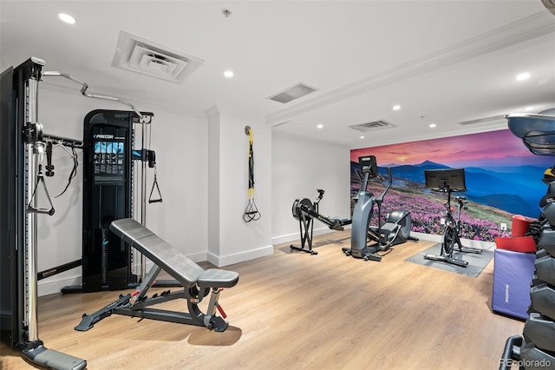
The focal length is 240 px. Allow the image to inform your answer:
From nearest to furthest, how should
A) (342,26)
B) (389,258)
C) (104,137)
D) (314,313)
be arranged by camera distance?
(342,26) → (314,313) → (104,137) → (389,258)

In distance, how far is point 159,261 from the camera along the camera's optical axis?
2121 millimetres

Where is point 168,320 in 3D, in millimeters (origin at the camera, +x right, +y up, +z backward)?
(-1025, -1278, -2250)

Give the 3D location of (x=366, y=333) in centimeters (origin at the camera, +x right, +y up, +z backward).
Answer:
(79, -132, -213)

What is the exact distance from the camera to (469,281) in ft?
10.8

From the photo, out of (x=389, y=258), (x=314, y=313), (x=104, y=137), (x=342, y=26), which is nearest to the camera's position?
(x=342, y=26)

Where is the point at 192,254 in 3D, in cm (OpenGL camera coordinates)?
(-143, -118, -405)

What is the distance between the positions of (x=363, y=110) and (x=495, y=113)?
7.44 feet

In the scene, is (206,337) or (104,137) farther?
(104,137)

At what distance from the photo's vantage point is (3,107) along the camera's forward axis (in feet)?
6.15

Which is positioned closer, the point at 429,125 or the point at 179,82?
the point at 179,82

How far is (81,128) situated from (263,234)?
10.4 feet

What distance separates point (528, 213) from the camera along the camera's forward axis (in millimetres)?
4520

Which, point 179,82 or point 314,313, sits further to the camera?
point 179,82

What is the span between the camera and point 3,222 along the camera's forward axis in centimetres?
186

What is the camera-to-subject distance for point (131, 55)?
238 cm

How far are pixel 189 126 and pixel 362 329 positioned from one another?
3.74 m

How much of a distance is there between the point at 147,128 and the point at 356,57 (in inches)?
120

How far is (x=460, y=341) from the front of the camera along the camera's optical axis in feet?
6.59

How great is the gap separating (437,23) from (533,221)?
7.08ft

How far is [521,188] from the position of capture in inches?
180

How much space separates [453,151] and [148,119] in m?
6.17

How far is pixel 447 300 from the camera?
2742 millimetres
